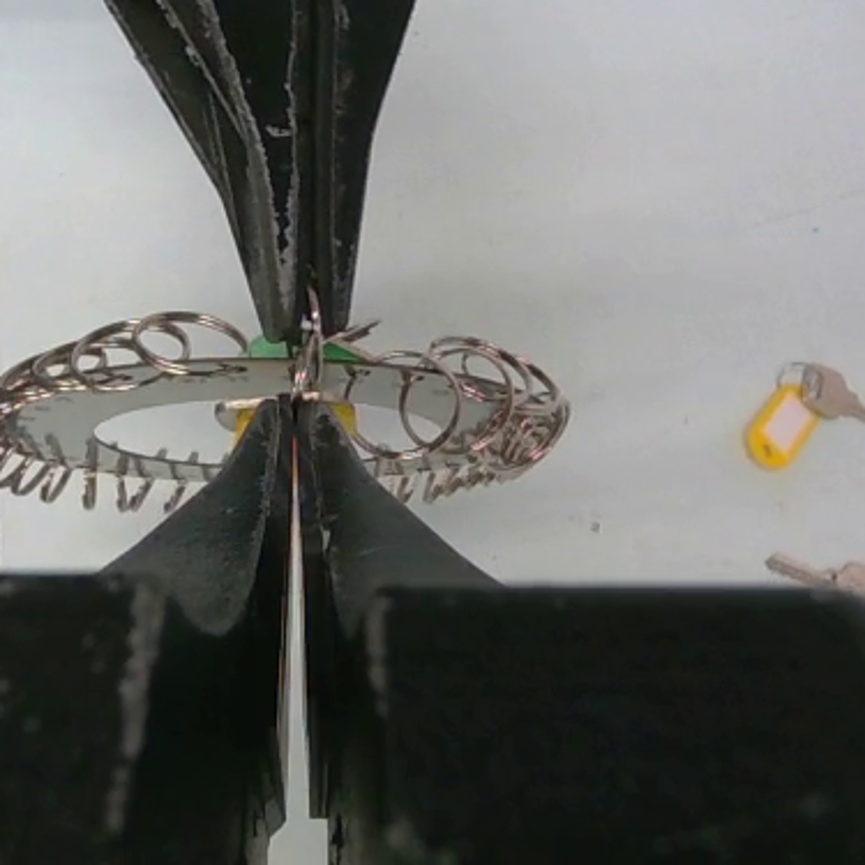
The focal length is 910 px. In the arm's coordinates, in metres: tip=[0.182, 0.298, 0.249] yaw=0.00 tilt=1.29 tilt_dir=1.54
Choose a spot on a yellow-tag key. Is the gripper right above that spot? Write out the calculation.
Yellow-tag key: pixel (787, 418)
Going straight down, the gripper lands at: (237, 583)
Gap right in the picture ≈ 0.247 m
Gap up in the picture ≈ 0.073 m
Picture right, in the arm's axes = (cos(yaw), sin(yaw)) = (cos(0.00), sin(0.00)) = (1.000, 0.000)
Picture up, in the arm's axes = (-sin(yaw), cos(yaw)) = (0.000, 1.000)
Move = gap right × picture right + gap up × picture up = 0.247 × (1.000, 0.000) + 0.073 × (0.000, 1.000) = (0.247, 0.073) m
Target = tip + move = (0.182, 0.298) + (0.247, 0.073) = (0.429, 0.371) m
Distance to move = √(0.247² + 0.073²) = 0.258 m
Lined up (within 0.02 m)? 0.258 ≥ 0.02, so no
